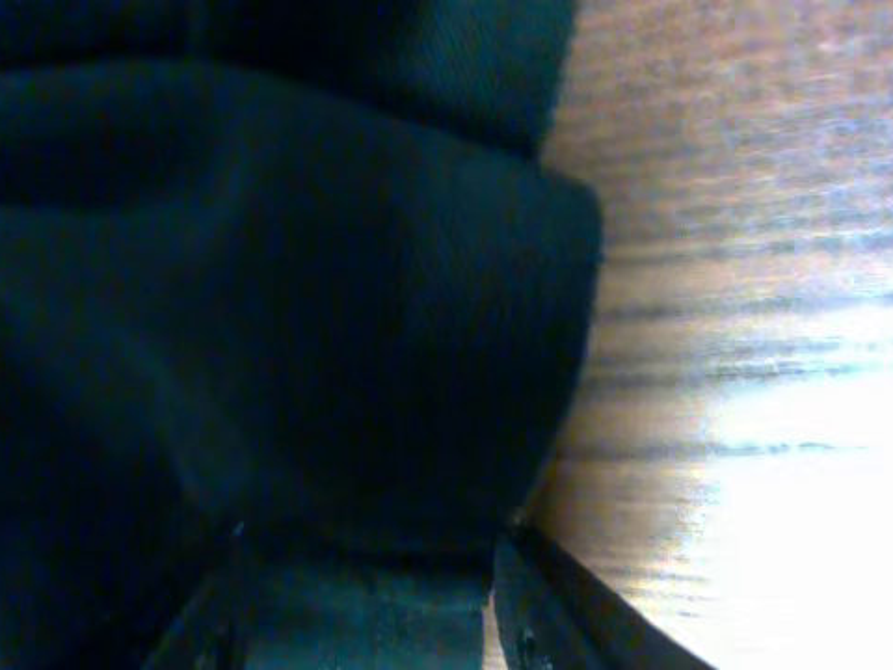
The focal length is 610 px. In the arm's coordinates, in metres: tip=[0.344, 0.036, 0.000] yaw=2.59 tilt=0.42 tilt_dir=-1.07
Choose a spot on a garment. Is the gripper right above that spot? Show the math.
Garment: at (188, 244)
Spot straight below the gripper: (372, 552)
Error right in the image ≈ -0.025 m
Error up in the image ≈ 0.048 m
Image right, in the arm's axes = (cos(yaw), sin(yaw)) = (cos(2.59), sin(2.59)) = (-0.852, 0.524)
Image up, in the arm's axes = (-sin(yaw), cos(yaw)) = (-0.524, -0.852)
Move = error right * image right + error up * image up = -0.025 * (-0.852, 0.524) + 0.048 * (-0.524, -0.852) = (-0.004, -0.054) m
New position = tip + move = (0.344, 0.036) + (-0.004, -0.054) = (0.340, -0.018) m
Length of the move = sqrt((-0.004)^2 + (-0.054)^2) = 0.054 m
Lined up (within 0.02 m)? 0.054 >= 0.02, so no
